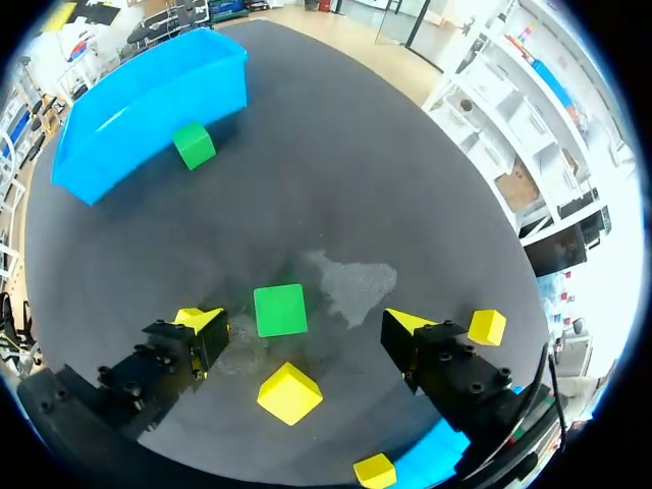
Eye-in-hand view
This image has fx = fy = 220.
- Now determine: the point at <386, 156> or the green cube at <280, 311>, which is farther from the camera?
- The point at <386, 156>
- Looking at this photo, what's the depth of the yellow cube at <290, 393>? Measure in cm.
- 10.2 cm
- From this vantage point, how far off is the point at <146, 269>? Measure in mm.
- 138 mm
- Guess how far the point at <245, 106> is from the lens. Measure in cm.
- 19.8 cm
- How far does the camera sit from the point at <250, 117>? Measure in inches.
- 7.7 in
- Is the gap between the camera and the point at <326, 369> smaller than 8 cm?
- No
